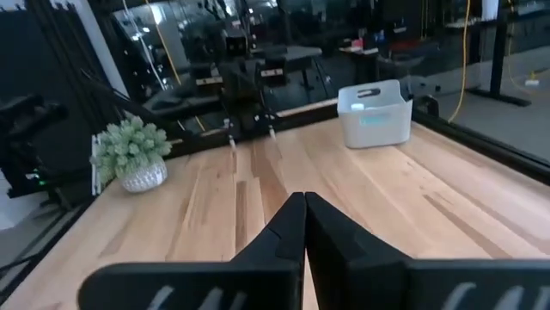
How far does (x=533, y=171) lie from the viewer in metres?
0.38

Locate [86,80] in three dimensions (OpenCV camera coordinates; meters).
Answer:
(-0.447, -0.172, 0.634)

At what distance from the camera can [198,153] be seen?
0.72 meters

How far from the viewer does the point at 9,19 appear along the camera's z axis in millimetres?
1654

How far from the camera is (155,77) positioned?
351.5 cm

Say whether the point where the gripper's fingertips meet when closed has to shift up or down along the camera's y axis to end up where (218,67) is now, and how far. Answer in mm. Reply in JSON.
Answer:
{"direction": "up", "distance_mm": 187}

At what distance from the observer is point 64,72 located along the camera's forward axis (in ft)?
2.04

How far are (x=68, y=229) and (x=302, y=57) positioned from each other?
2.969 ft

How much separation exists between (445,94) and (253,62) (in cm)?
344.7

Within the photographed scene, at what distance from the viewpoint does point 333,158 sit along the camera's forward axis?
54.8 centimetres

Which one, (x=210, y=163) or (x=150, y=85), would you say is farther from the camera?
(x=150, y=85)

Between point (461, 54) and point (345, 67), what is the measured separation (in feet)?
4.62

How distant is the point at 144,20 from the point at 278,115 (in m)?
3.31

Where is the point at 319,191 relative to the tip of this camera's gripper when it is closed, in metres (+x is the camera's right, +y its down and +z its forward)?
(0.051, 0.040, 0.343)

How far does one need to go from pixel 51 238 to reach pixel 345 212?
511 millimetres

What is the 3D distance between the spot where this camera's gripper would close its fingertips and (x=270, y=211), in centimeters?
32.9

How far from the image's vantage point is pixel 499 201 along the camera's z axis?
0.35m

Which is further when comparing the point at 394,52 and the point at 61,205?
the point at 61,205

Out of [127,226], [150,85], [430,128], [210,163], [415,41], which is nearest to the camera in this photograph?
[127,226]

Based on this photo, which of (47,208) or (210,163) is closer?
(210,163)

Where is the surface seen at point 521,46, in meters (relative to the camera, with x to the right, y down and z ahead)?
(2.971, -1.354, 3.424)

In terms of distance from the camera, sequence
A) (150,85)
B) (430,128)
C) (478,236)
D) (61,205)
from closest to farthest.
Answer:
(478,236) → (430,128) → (61,205) → (150,85)

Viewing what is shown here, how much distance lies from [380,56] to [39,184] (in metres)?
2.33

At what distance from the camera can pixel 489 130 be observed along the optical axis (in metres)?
2.27

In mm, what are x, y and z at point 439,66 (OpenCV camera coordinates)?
(1956, -1096, 3421)

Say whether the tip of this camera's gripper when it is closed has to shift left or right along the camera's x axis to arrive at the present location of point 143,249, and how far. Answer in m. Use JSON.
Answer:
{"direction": "left", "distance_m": 0.214}

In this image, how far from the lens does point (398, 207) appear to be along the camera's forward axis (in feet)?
1.25
